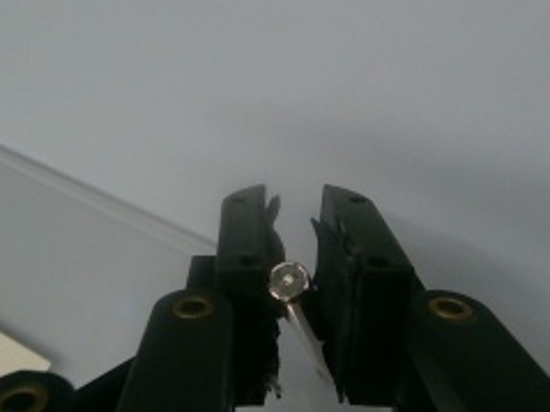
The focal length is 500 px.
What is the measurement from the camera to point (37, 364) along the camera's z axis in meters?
0.153

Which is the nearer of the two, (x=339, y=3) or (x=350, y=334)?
(x=350, y=334)

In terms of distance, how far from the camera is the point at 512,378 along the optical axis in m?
0.060

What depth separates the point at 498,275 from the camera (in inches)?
5.38

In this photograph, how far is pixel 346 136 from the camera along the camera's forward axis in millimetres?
168

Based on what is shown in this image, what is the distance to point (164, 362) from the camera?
2.42 inches

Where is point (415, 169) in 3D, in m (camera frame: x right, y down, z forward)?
(0.043, -0.011, 0.157)

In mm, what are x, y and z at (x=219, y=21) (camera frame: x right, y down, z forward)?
(-24, -78, 211)

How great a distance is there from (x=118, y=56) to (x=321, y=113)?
0.100 m

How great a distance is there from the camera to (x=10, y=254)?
177mm

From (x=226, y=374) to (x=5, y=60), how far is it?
0.763 ft

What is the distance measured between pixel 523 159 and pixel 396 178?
0.036 meters

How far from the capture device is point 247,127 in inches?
7.07

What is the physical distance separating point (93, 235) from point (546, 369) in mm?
141

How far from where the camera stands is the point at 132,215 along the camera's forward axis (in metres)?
0.173

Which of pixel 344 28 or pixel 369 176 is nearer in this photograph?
pixel 369 176

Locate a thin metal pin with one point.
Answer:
(288, 281)
